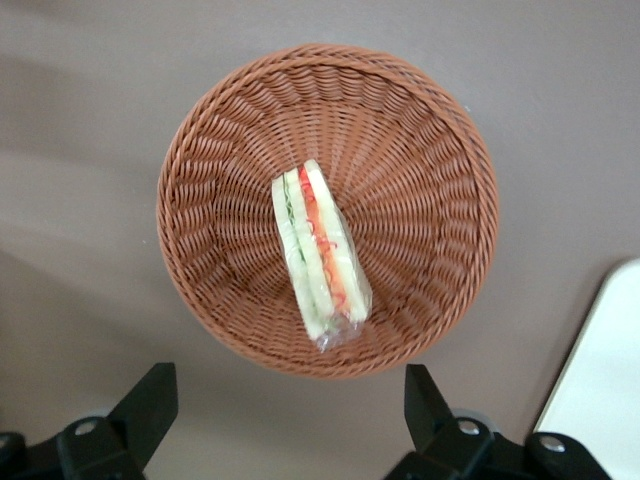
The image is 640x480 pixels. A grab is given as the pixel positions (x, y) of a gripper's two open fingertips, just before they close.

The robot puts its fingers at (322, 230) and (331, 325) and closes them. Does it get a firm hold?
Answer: No

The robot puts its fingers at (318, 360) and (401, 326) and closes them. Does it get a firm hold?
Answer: No

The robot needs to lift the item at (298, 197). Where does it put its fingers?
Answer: [[275, 267], [360, 231]]

